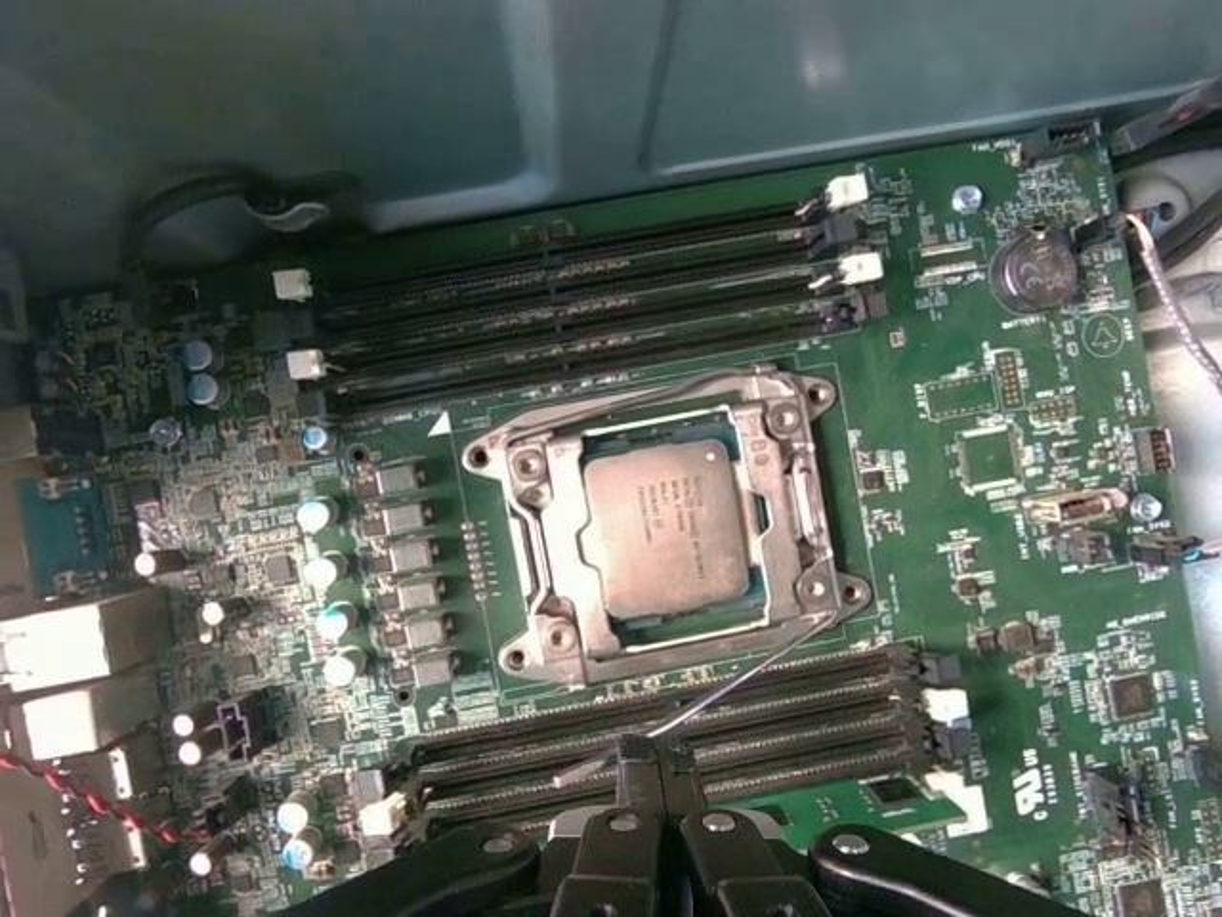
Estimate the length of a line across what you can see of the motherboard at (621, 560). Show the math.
Physical size ≈ 29.7 cm
Opposite edges: (56, 604), (1173, 518)
Size in the image = sqrt((1173 - 56)^2 + (604 - 518)^2) = 1120 px
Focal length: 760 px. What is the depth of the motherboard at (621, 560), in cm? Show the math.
Distance = focal length * physical size / size in the image = 760 * 29.7 / 1120 = 20.2 cm
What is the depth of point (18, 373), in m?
0.19
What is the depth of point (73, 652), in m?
0.17
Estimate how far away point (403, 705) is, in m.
0.20
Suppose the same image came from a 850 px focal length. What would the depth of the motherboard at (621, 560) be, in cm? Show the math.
Distance = focal length * physical size / size in the image = 850 * 29.7 / 1120 = 22.5 cm
